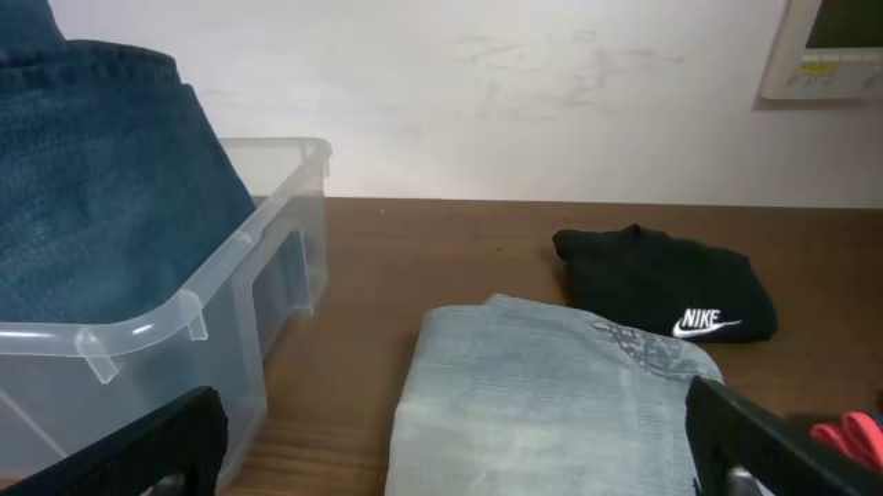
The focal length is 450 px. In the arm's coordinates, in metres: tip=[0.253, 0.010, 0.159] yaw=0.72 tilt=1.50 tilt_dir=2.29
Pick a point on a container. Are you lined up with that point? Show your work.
Container: at (90, 374)
Where the gripper would land if it went straight down: below the picture
Error right in the picture ≈ -0.162 m
Error up in the picture ≈ 0.085 m
Picture right, in the arm's axes = (cos(yaw), sin(yaw)) = (cos(0.72), sin(0.72)) = (0.752, 0.659)
Picture up, in the arm's axes = (-sin(yaw), cos(yaw)) = (-0.659, 0.752)
Move = error right × picture right + error up × picture up = -0.162 × (0.752, 0.659) + 0.085 × (-0.659, 0.752) = (-0.178, -0.043) m
New position = tip + move = (0.253, 0.010) + (-0.178, -0.043) = (0.075, -0.033) m
Distance to move = √((-0.178)² + (-0.043)²) = 0.183 m
Lined up (within 0.02 m)? 0.183 ≥ 0.02, so no
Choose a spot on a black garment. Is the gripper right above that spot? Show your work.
Black garment: at (672, 287)
Where the gripper would land if it went straight down: below the picture
Error right in the picture ≈ 0.201 m
Error up in the picture ≈ 0.255 m
Picture right, in the arm's axes = (cos(yaw), sin(yaw)) = (cos(0.72), sin(0.72)) = (0.752, 0.659)
Picture up, in the arm's axes = (-sin(yaw), cos(yaw)) = (-0.659, 0.752)
Move = error right × picture right + error up × picture up = 0.201 × (0.752, 0.659) + 0.255 × (-0.659, 0.752) = (-0.017, 0.324) m
New position = tip + move = (0.253, 0.010) + (-0.017, 0.324) = (0.236, 0.334) m
Distance to move = √((-0.017)² + 0.324²) = 0.324 m
Lined up (within 0.02 m)? 0.324 ≥ 0.02, so no
